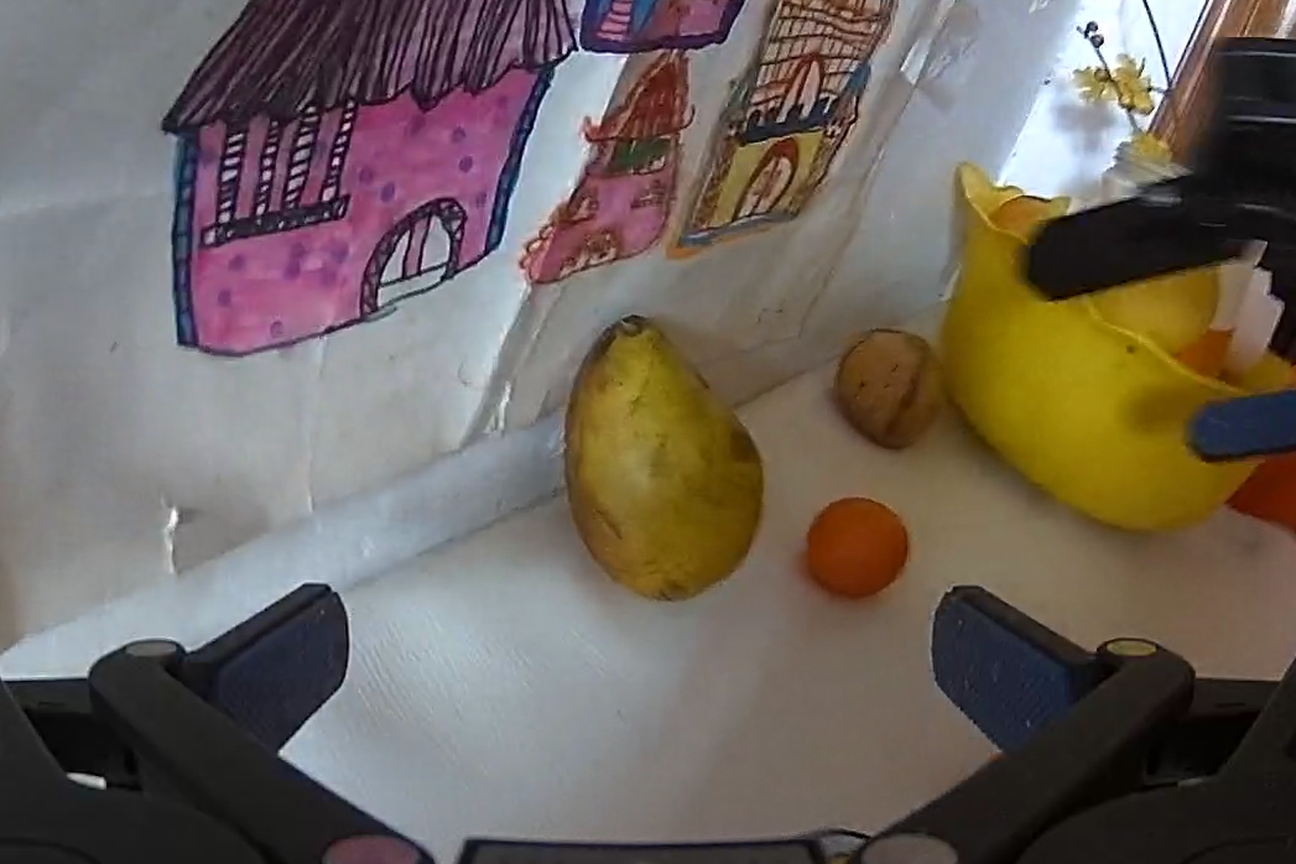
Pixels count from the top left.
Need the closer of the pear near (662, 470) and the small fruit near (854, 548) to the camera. pear
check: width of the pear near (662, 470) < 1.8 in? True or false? false
